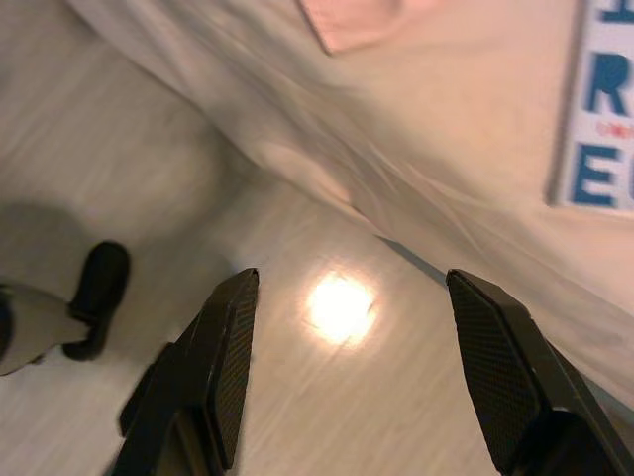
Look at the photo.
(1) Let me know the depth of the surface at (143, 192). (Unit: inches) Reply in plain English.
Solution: Roughly 26.1 inches.
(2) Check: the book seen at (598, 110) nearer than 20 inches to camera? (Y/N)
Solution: Y.
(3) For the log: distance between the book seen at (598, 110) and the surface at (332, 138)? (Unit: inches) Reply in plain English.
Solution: Somewhere around 6.4 inches.
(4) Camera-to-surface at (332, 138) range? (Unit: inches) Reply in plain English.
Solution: 10.3 inches from the camera.
